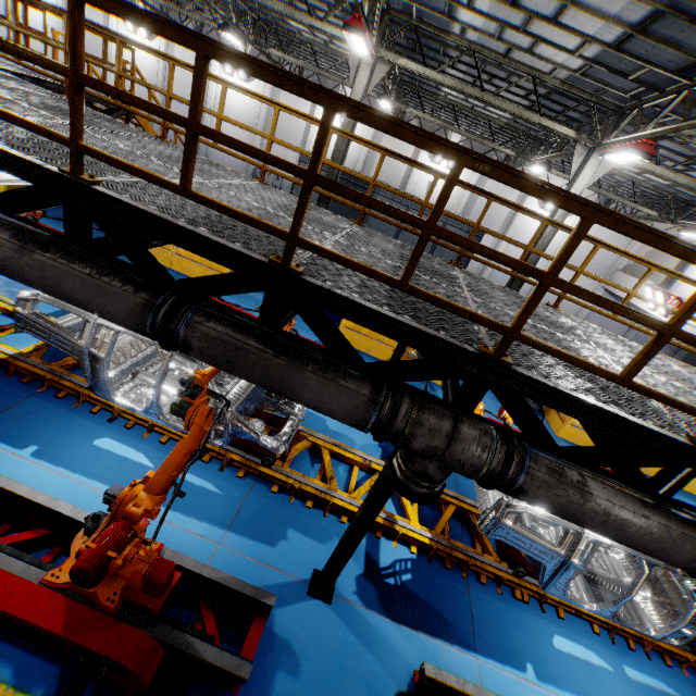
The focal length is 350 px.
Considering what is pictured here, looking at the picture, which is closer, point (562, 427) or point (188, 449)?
point (188, 449)

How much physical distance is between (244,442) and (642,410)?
18.3 ft

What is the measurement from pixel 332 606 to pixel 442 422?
12.1 feet

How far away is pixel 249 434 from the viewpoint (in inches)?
217

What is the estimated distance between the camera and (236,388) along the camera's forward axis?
5.88 metres

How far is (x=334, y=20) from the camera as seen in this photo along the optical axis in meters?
13.1

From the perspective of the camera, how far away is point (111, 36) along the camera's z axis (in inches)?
237

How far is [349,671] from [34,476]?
4939 millimetres

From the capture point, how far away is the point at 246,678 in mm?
3619

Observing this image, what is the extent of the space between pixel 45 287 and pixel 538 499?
14.7ft

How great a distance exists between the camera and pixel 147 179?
292cm

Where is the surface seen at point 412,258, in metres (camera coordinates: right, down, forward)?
(0.52, -0.72, 2.78)

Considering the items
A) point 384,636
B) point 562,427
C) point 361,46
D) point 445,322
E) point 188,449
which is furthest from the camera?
point 562,427

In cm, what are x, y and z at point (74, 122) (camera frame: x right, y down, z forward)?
(-223, -184, 284)

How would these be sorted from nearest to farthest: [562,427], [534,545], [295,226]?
1. [295,226]
2. [534,545]
3. [562,427]

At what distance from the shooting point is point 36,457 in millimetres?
5074

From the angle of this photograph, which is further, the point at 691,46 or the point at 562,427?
the point at 562,427

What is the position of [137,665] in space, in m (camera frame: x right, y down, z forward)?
(-1.99, 2.99, 3.29)

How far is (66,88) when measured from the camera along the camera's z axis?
6512 mm

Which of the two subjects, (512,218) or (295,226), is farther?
(512,218)

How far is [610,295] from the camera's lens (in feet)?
85.7

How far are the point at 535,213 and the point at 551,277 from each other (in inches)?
160

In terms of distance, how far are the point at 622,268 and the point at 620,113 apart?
62.5 ft
